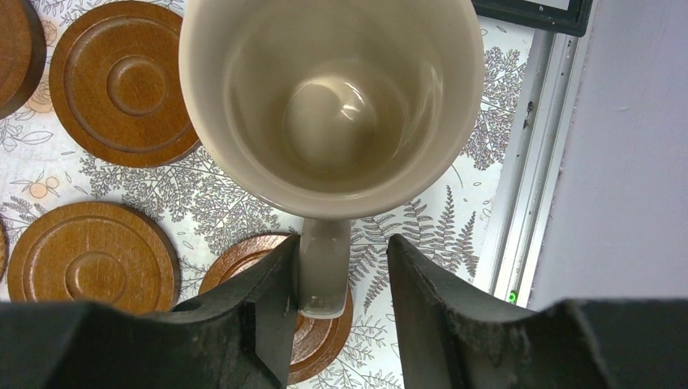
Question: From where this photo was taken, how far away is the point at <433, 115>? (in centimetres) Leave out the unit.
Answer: 11.7

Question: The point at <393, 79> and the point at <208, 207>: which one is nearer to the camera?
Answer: point at <393, 79>

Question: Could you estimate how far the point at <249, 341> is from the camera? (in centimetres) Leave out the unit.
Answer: 7.0

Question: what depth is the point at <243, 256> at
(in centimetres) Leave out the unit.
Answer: 24.5

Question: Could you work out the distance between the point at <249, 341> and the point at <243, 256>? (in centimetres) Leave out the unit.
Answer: 18.4

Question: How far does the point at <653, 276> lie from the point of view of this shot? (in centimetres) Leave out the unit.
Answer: 20.4

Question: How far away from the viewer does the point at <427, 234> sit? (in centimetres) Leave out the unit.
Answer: 26.1

